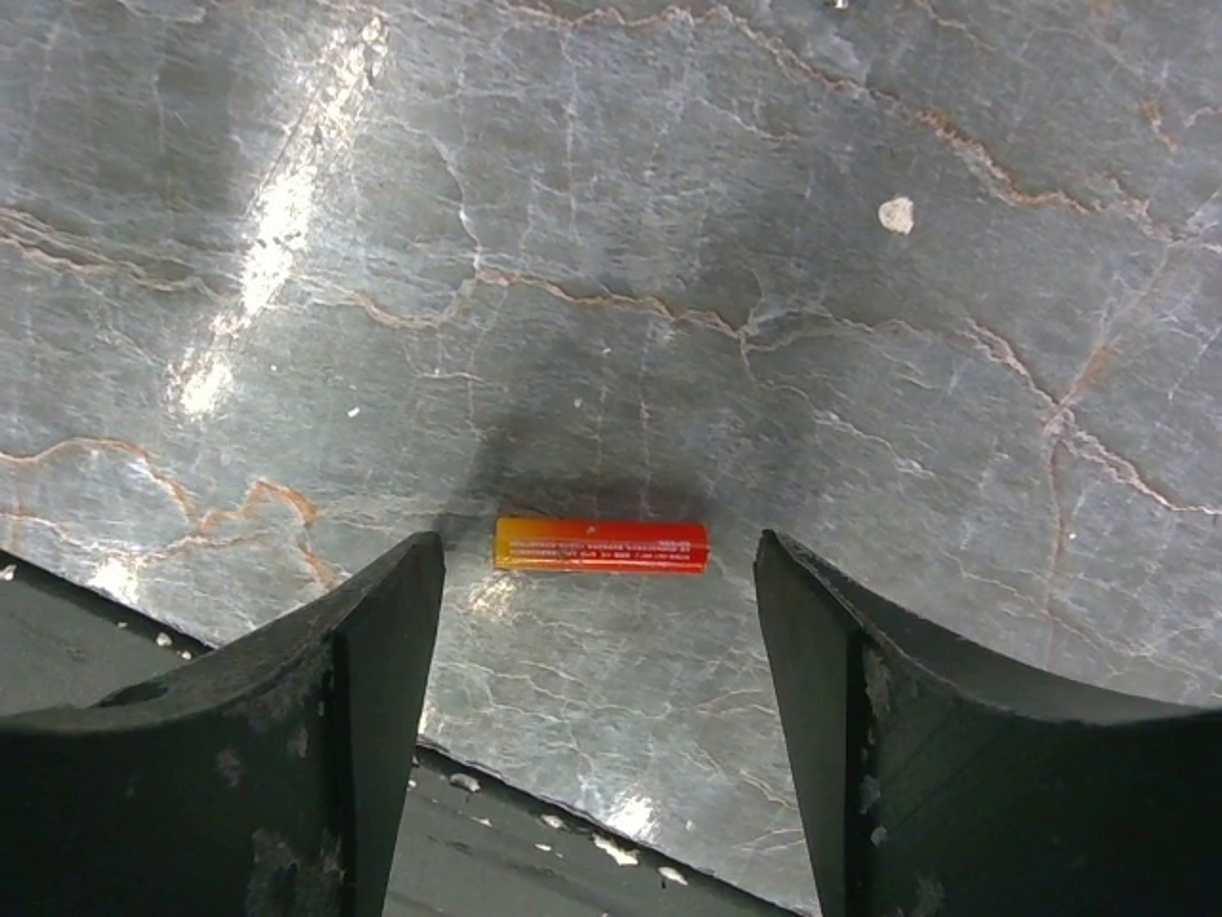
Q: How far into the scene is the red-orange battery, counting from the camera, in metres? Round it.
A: 0.15
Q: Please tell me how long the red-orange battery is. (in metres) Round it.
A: 0.04
